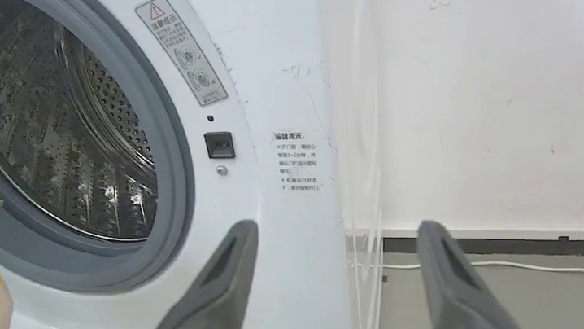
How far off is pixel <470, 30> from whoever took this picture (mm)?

approximately 702 millimetres

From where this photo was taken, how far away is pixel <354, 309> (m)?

approximately 0.363 metres

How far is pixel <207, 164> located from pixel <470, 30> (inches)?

approximately 22.7 inches

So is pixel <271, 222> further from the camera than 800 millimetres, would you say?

no

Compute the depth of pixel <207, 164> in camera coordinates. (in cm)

approximately 34.2 centimetres

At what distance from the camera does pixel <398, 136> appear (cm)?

approximately 80.9 centimetres

